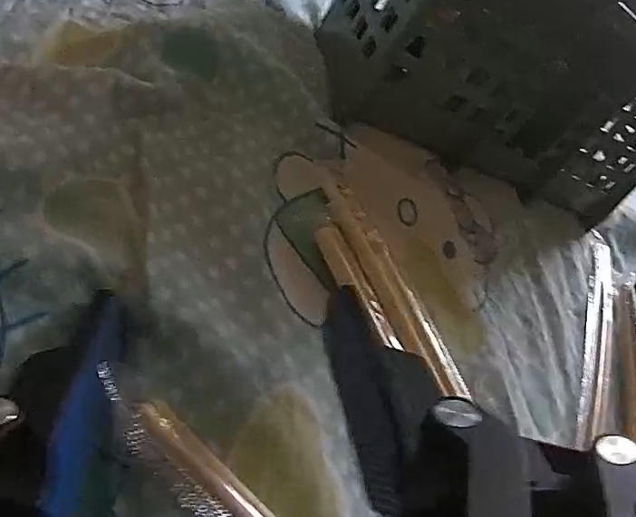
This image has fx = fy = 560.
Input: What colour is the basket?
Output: The basket is dark grey-green.
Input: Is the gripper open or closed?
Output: Open
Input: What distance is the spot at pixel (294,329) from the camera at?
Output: 13.9 cm
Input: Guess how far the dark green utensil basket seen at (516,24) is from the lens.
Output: 17.0 cm
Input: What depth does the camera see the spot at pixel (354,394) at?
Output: 9.9 cm
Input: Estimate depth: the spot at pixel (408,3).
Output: 16.8 cm
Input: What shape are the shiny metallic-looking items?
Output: Long and thin
